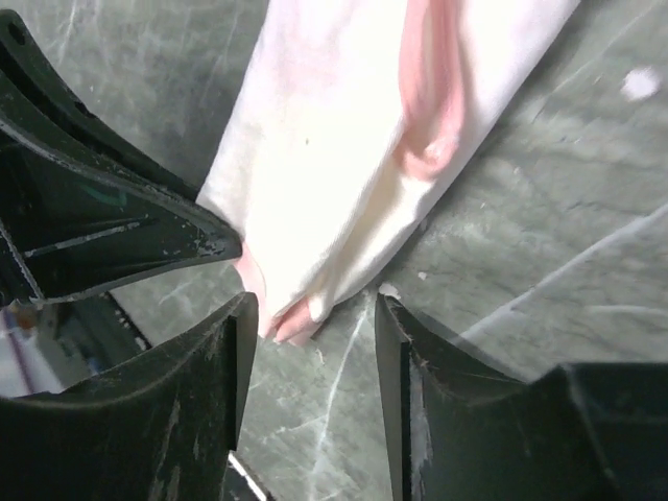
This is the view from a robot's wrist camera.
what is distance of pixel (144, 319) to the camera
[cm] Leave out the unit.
27.9
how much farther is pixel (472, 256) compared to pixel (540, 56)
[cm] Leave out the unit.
2.5
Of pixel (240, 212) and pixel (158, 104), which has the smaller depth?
pixel (240, 212)
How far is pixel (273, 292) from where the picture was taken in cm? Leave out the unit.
17.0
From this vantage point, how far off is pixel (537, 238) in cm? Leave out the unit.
12.9
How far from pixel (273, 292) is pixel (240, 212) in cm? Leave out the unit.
3.7
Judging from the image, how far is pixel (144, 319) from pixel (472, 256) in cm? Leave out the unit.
21.5
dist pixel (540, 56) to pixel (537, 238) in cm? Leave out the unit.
4.9
